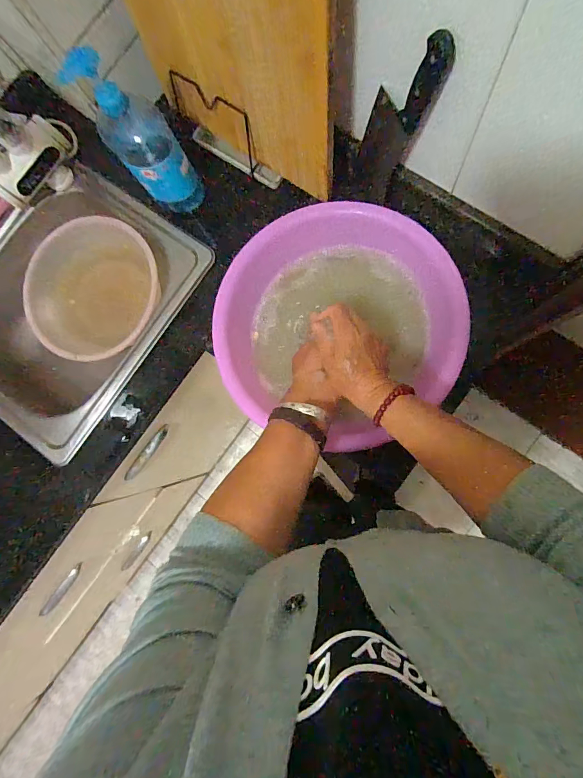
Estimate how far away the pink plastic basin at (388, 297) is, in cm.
54.2
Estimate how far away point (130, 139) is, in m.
0.505
